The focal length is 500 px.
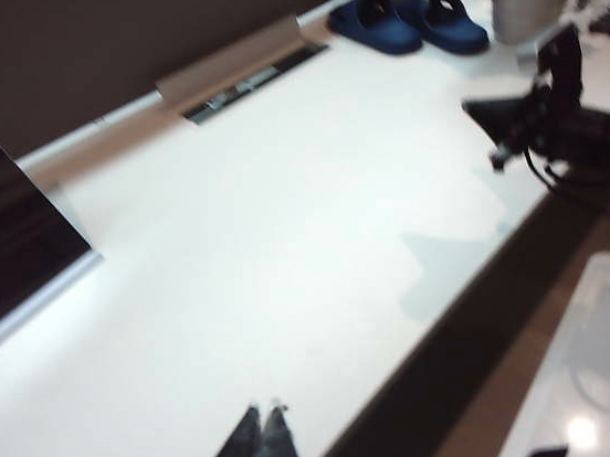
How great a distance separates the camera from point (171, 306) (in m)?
0.598

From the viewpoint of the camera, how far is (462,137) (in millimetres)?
809

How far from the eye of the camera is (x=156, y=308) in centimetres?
59.7

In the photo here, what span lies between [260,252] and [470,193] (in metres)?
0.306

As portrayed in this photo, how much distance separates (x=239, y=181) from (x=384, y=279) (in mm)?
292

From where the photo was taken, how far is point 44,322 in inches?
23.41

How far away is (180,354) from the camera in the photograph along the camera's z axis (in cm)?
54.5

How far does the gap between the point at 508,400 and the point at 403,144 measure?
0.782 metres

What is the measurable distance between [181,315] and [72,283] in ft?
0.531

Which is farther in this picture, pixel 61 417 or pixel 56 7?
pixel 56 7

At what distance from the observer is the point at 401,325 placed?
0.550m

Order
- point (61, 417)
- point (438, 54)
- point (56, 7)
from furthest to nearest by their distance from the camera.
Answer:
point (438, 54) > point (56, 7) > point (61, 417)

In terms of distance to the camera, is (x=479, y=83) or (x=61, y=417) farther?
(x=479, y=83)

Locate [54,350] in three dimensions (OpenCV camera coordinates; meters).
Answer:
(-0.277, 0.135, 0.564)

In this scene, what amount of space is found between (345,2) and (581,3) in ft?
1.641

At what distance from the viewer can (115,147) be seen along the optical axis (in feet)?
2.867

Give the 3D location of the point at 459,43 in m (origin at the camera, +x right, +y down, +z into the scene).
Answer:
(0.310, -0.372, 1.004)

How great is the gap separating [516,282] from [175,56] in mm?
1147

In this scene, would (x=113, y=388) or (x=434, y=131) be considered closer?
(x=113, y=388)

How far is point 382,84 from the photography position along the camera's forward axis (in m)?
0.965

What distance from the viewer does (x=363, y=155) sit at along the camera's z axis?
796 mm

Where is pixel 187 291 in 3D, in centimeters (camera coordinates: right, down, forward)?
(-14.3, 7.7, 61.3)

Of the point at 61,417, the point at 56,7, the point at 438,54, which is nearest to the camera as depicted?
the point at 61,417
